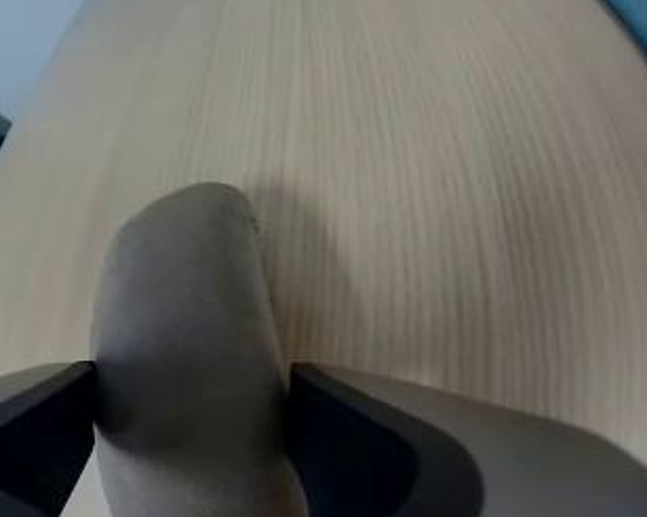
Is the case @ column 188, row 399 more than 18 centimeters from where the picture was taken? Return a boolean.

False

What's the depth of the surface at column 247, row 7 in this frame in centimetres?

22.6 centimeters.

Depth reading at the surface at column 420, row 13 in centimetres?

18.0 centimeters.

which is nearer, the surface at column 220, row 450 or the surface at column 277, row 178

The surface at column 220, row 450.

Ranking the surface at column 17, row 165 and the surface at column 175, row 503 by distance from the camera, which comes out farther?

The surface at column 17, row 165.

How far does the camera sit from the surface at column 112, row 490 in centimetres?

7.8 centimeters.

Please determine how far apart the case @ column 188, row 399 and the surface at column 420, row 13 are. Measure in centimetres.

24.0 centimeters.

